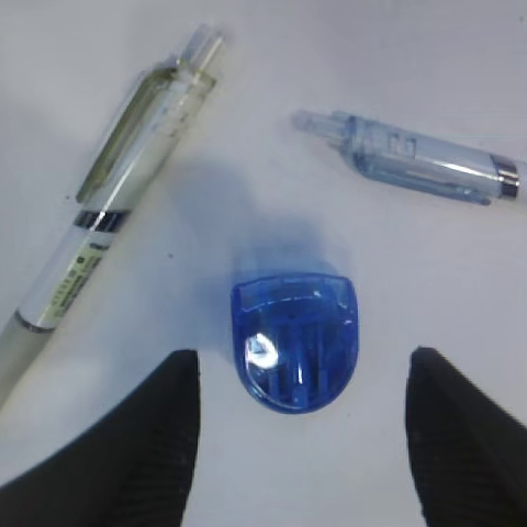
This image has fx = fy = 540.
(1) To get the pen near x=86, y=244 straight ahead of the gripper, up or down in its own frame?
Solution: up
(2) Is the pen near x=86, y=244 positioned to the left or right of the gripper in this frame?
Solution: left
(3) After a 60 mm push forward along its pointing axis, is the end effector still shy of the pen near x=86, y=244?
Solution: no
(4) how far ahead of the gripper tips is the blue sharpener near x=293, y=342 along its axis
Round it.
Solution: approx. 3 cm
